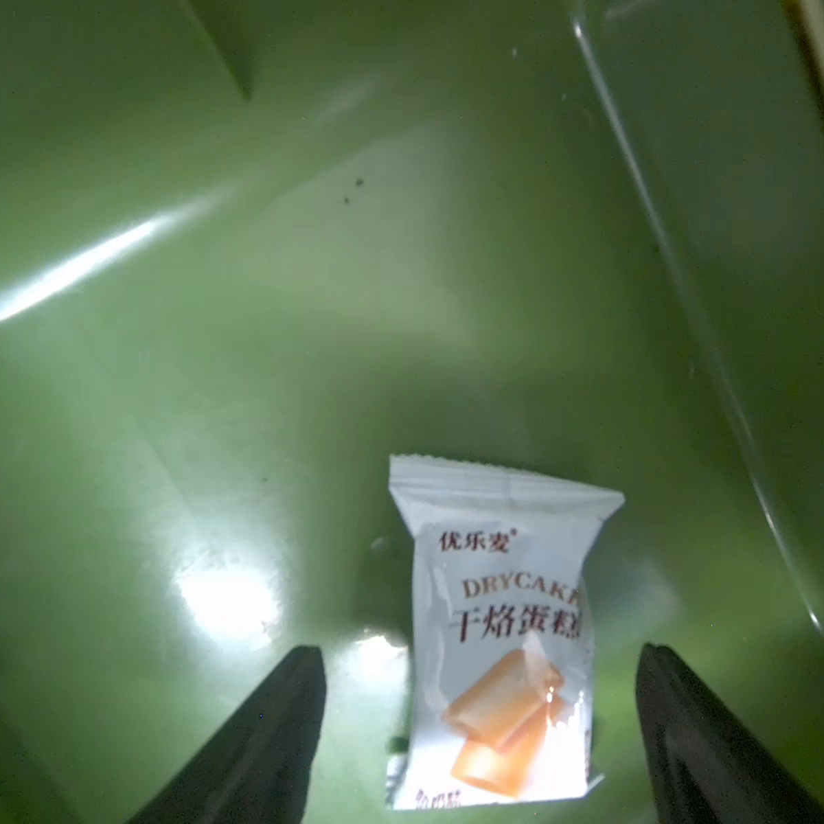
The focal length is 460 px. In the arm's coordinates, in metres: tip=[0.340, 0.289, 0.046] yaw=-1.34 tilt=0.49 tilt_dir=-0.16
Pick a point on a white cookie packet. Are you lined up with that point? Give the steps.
White cookie packet: at (502, 627)
Where the gripper would land: (478, 658)
Error right in the image ≈ 0.005 m
Error up in the image ≈ 0.006 m
Image right, in the arm's axes = (cos(yaw), sin(yaw)) = (cos(-1.34), sin(-1.34)) = (0.229, -0.973)
Image up, in the arm's axes = (-sin(yaw), cos(yaw)) = (0.973, 0.229)
Move = error right × image right + error up × image up = 0.005 × (0.229, -0.973) + 0.006 × (0.973, 0.229) = (0.007, -0.003) m
Goal = tip + move = (0.340, 0.289) + (0.007, -0.003) = (0.347, 0.286) m
Distance to move = √(0.007² + (-0.003)²) = 0.008 m
Lined up (within 0.02 m)? 0.008 < 0.02, so yes
